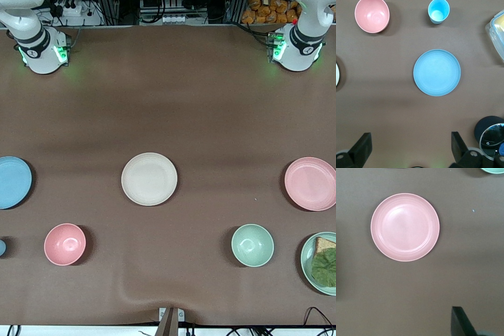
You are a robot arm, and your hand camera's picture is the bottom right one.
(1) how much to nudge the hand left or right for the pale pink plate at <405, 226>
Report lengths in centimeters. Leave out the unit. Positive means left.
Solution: -1.2
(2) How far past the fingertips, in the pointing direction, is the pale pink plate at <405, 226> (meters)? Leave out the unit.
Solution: 0.442
